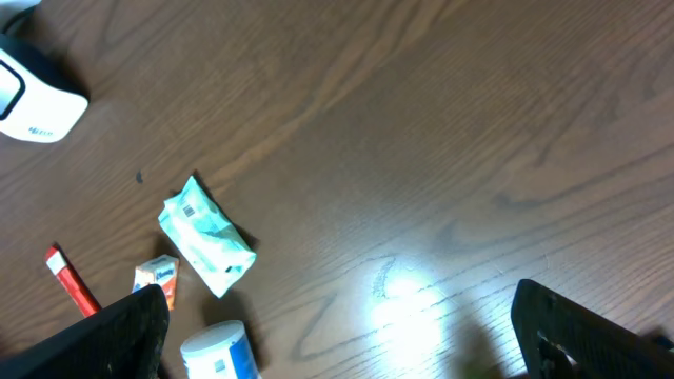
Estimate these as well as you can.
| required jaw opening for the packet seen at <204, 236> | 7.2 cm |
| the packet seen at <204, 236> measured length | 13.0 cm |
